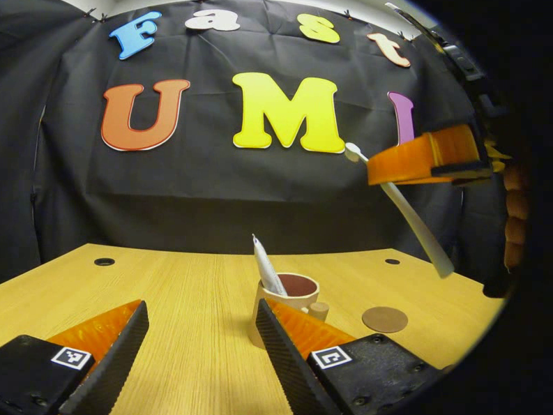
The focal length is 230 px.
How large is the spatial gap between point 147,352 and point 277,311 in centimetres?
19.4

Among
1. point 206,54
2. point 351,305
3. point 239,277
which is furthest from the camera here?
point 206,54

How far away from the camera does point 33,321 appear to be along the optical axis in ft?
0.403

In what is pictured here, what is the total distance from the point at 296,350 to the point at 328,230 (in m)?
0.634

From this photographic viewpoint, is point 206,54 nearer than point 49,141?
No

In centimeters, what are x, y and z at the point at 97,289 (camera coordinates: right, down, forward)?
(-30.9, 17.5, 27.8)

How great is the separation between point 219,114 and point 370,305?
2.204 ft

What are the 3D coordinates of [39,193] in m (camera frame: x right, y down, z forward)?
(-0.726, -0.061, 0.399)

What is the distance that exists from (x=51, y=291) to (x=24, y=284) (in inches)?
3.15

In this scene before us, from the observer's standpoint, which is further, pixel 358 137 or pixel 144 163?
pixel 358 137

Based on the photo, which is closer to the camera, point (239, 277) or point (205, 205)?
point (239, 277)

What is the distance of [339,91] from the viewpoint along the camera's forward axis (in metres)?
0.675

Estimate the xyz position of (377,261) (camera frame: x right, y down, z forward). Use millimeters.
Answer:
(333, 183, 640)

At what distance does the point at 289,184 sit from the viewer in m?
0.643

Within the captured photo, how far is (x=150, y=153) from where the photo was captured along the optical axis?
549 millimetres

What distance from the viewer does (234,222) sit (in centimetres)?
62.4

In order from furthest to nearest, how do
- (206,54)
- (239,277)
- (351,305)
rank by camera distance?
1. (206,54)
2. (239,277)
3. (351,305)

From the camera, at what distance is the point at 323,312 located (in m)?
0.198

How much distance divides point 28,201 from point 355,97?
1.193m

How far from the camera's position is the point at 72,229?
0.478 metres

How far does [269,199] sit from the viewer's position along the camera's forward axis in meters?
0.634

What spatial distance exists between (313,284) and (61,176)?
0.761 meters

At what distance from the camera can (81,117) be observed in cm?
45.7
